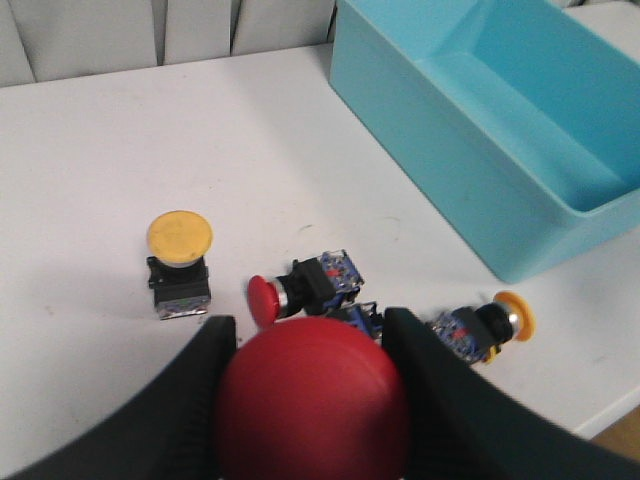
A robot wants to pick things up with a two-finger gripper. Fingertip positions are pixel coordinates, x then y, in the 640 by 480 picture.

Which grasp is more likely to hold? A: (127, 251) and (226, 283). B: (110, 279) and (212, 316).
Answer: A

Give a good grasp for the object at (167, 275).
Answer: [[129, 269], [228, 255]]

